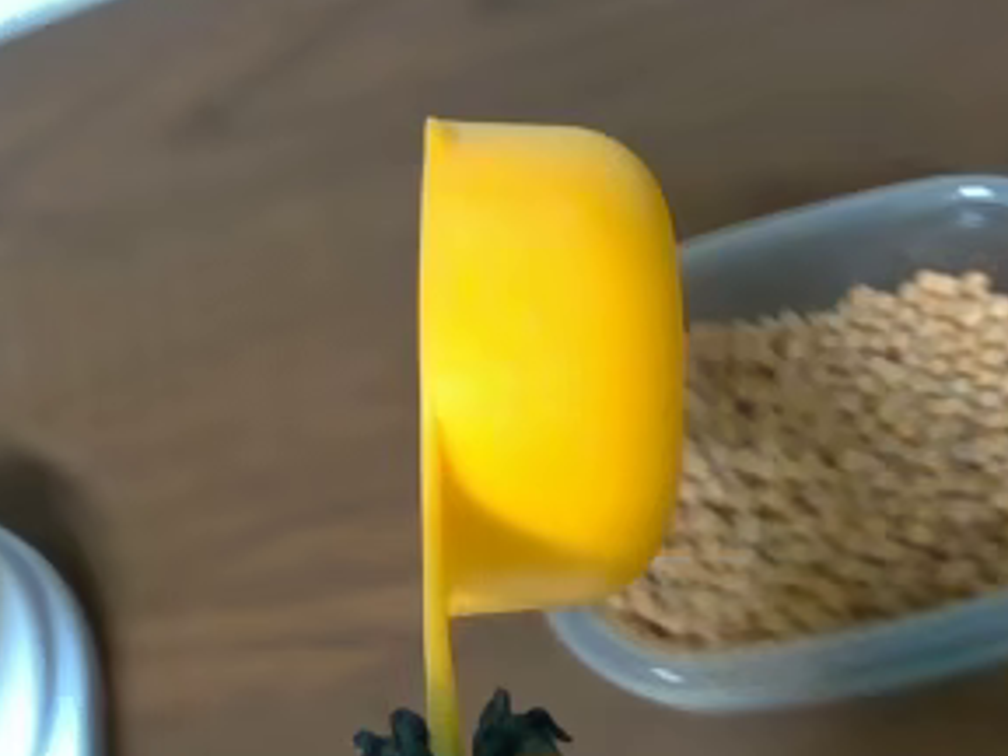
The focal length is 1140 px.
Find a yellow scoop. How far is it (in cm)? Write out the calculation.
Pixel: (502, 540)
Opposite edges: (421, 451), (677, 451)
Apparent span = 677 − 421 = 256 px
True span ≈ 2.6 cm
Depth = focal length × true span ÷ apparent span = 1140 × 2.6 ÷ 256 = 11.6 cm
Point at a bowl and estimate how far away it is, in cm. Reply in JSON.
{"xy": [1002, 225], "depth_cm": 28.9}
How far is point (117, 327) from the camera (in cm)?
44.1
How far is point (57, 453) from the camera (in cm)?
42.2
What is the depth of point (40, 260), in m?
0.47
